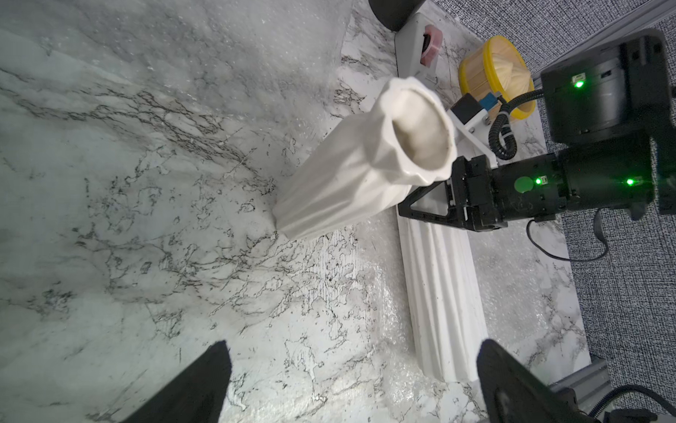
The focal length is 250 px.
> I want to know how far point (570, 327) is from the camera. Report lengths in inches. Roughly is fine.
around 21 inches
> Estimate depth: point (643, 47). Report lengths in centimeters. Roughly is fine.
around 15 centimeters
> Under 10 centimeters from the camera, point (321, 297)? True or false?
false
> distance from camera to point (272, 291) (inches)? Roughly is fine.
around 10 inches
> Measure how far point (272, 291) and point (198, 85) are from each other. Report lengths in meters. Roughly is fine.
around 0.20 meters
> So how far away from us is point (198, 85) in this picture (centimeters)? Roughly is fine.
around 25 centimeters
